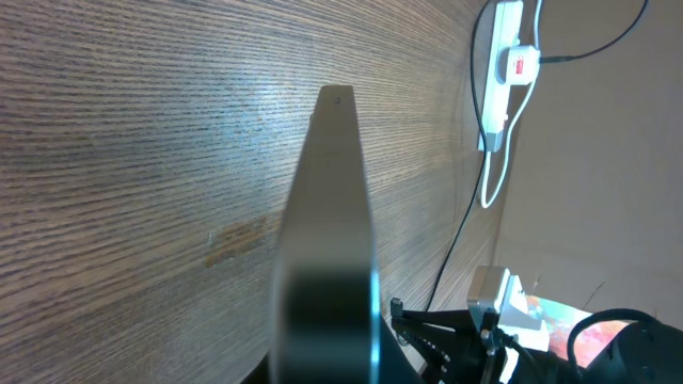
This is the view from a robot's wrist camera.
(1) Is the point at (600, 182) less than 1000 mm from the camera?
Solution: Yep
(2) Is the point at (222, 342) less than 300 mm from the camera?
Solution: Yep
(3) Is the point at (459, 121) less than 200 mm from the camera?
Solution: Nope
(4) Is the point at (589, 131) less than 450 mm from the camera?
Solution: Nope
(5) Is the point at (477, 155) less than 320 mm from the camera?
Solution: Nope
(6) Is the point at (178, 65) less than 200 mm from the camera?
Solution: Yep
